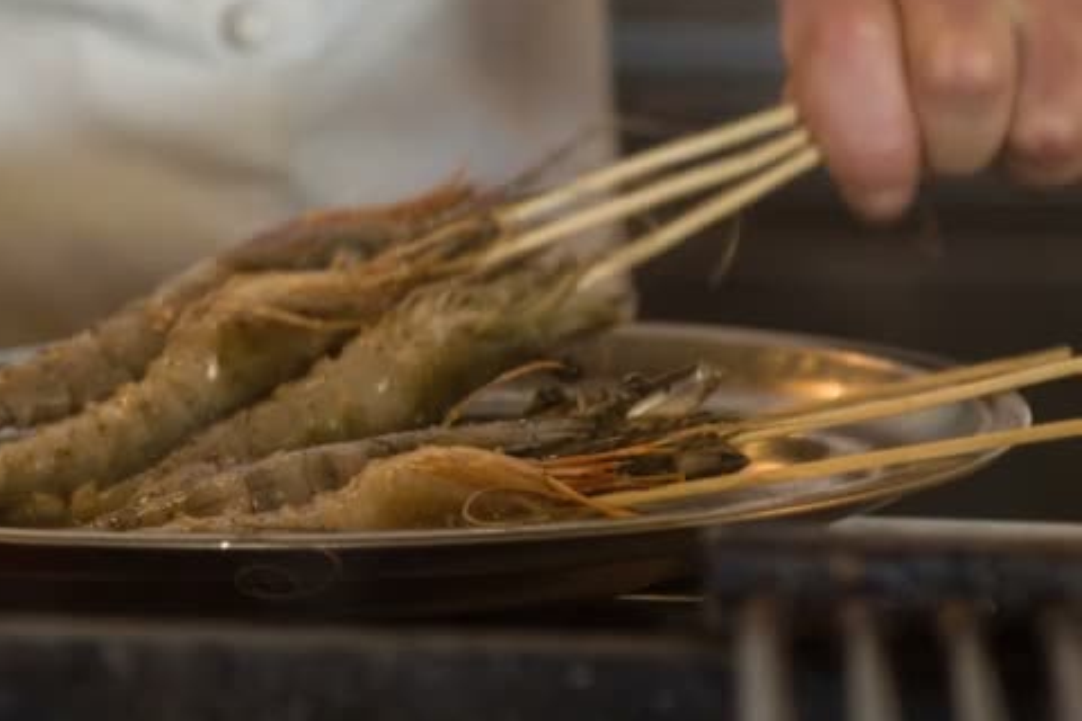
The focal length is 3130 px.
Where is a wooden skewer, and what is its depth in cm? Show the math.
Position in the image: (648, 199)
Edges: (481, 262), (805, 140)
Apparent size = √((805 - 481)² + (262 - 140)²) = 346 px
Actual size ≈ 7.5 cm
Distance from the camera = focal length · actual size / apparent size = 3130 · 7.5 / 346 = 67.8 cm
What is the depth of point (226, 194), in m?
0.841
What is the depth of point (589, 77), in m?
0.902
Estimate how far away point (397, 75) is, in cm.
86.1
